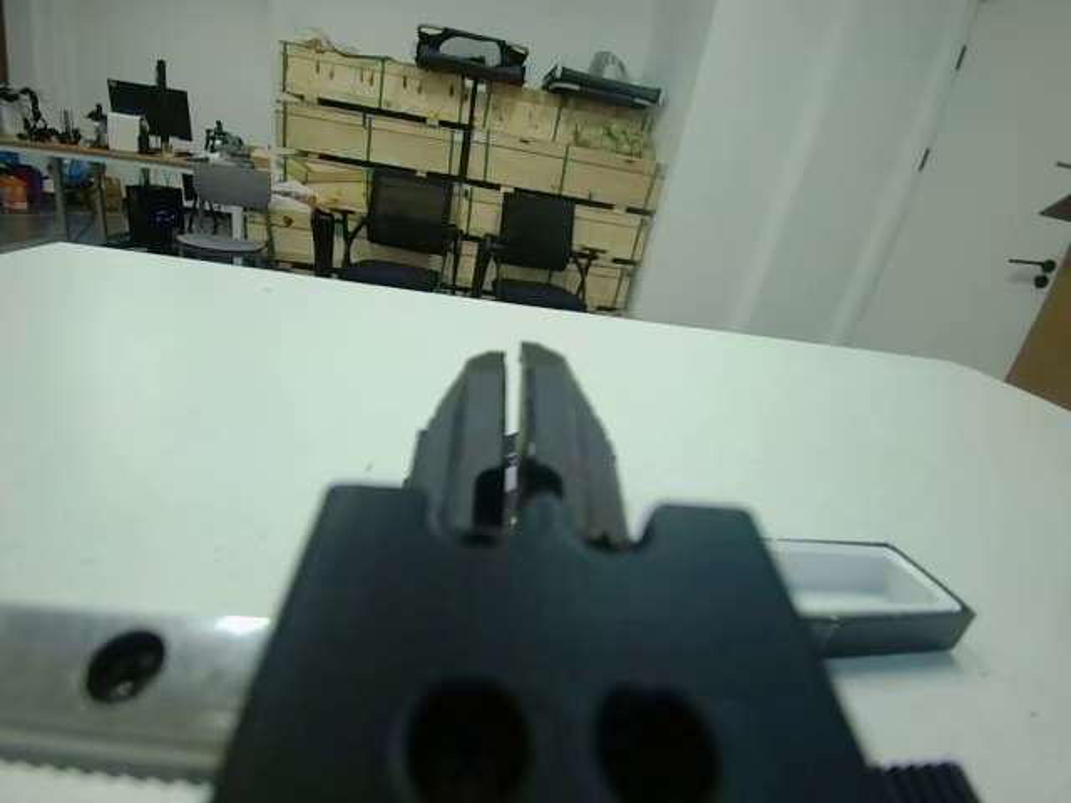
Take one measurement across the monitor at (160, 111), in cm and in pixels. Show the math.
Actual span ≈ 44.7 cm
Edges: (111, 105), (190, 116)
Span in pixels = √((190 − 111)² + (116 − 105)²) = 80 px
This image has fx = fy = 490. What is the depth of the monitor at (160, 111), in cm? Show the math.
Distance = focal length × actual span ÷ span in pixels = 490 × 44.7 ÷ 80 = 273.8 cm
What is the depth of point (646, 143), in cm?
314.9
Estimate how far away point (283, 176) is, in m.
3.12
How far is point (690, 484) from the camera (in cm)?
31.1
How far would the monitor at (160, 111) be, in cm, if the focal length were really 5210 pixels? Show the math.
Distance = focal length × actual span ÷ span in pixels = 5210 × 44.7 ÷ 80 = 2911.1 cm
